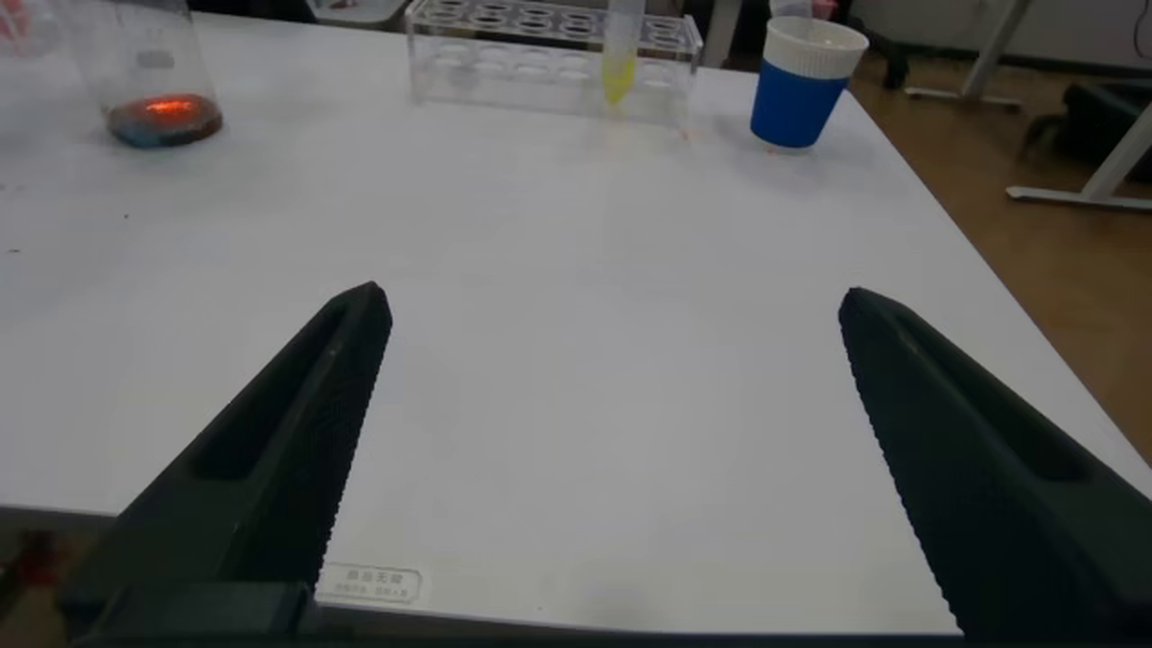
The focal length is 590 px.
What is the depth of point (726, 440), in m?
0.274
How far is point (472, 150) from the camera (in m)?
0.454
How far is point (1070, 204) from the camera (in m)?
2.059
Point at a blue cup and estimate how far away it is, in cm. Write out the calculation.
Position in the image: (814, 51)
Edge pixels: (761, 76), (840, 91)
Size in pixels = √((840 - 761)² + (91 - 76)²) = 80 px
True size ≈ 6.3 cm
Depth = focal length · true size / size in pixels = 590 · 6.3 / 80 = 46.5 cm
